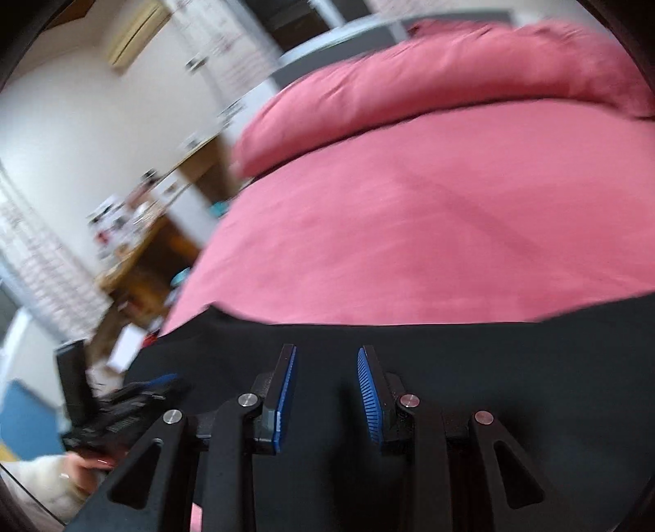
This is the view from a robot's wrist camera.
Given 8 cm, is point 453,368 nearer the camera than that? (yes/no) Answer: No
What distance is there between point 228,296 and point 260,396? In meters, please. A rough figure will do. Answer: Approx. 0.32 m
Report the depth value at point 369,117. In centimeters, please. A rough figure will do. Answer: Approx. 51 cm
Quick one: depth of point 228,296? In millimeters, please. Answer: Approx. 373 mm
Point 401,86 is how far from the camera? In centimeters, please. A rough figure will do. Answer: Approx. 43 cm
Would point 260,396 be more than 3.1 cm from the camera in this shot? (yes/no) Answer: Yes
